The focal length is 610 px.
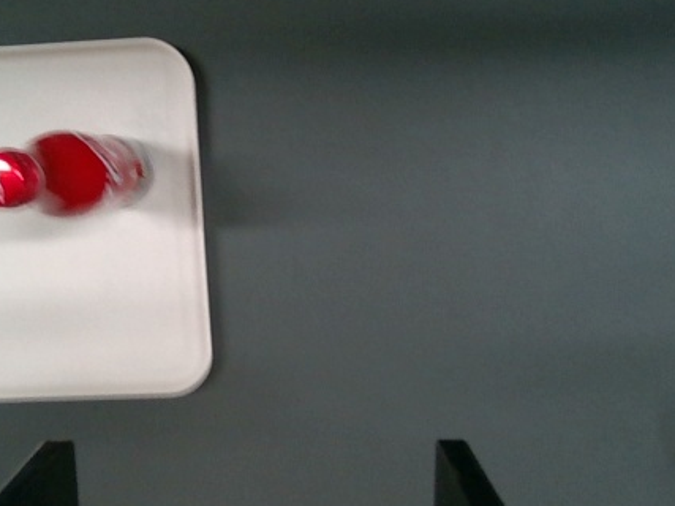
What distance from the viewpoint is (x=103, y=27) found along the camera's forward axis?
0.43 m

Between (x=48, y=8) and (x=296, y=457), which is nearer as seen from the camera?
(x=48, y=8)

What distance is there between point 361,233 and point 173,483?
248mm

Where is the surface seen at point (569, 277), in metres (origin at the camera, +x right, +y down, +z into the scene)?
(0.175, 0.018, 0.477)

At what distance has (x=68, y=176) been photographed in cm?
30.8

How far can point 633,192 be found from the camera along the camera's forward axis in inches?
18.56

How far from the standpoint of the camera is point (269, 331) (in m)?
0.47

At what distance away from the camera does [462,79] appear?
17.77 inches

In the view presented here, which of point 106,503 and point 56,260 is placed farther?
point 106,503

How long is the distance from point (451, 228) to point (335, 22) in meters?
0.17

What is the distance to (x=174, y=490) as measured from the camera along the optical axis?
1.570 ft

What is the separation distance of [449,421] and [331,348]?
0.360ft

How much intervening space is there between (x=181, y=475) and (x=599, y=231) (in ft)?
1.23

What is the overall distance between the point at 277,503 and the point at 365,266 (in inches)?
8.00

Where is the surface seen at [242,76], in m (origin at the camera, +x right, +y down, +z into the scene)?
(-0.070, -0.129, 0.440)

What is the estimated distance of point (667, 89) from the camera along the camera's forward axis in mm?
463

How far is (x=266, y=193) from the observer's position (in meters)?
0.45

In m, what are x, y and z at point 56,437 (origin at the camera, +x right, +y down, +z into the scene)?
(-0.223, 0.146, 0.466)

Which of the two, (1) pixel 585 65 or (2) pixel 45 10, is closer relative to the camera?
(2) pixel 45 10

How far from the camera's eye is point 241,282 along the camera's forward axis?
460 mm

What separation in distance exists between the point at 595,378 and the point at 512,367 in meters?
0.07
